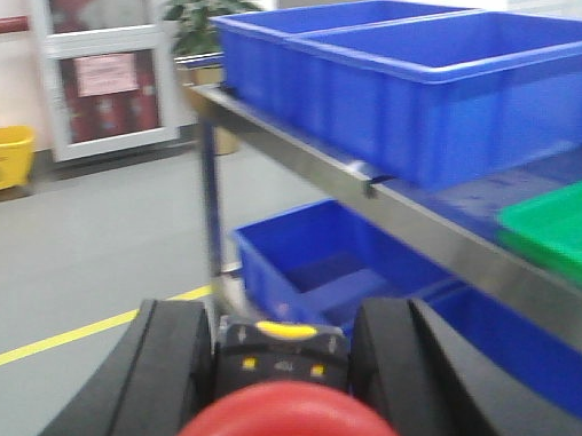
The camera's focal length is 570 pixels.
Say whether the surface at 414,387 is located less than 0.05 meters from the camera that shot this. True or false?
false
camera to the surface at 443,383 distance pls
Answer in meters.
0.094 meters
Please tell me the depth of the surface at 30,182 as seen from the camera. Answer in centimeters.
319.9 centimeters
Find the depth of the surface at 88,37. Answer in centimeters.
303.0 centimeters
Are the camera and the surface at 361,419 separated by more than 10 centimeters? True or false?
false
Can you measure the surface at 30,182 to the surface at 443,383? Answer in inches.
136.1 inches
